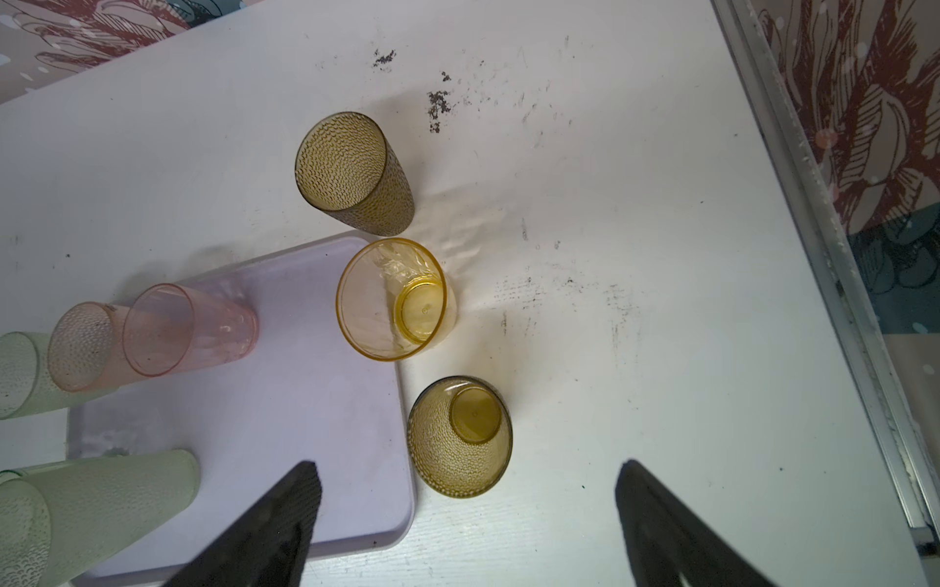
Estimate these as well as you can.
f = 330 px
### is the robot hand on the right or left of the tray near (305, 400) in this shot?
right

### vertically in the picture, does the frosted green tumbler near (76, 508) go down or up to reach the tray near (305, 400)?
up

### The frosted green tumbler doesn't move. Which way, right or left, does the tray near (305, 400) need to travel in the image to reach it?
left

